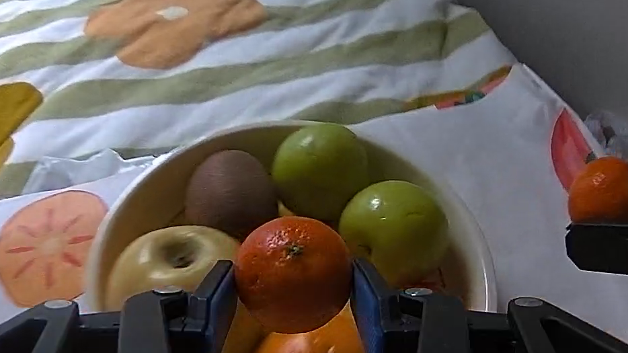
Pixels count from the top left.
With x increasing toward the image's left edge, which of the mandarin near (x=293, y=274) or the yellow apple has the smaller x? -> the mandarin
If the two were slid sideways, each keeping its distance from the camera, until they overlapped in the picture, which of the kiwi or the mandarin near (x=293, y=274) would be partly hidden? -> the kiwi
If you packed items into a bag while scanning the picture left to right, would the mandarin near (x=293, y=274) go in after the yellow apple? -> yes
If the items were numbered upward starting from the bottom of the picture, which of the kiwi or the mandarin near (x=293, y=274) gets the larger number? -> the kiwi
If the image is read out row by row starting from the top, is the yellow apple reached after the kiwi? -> yes
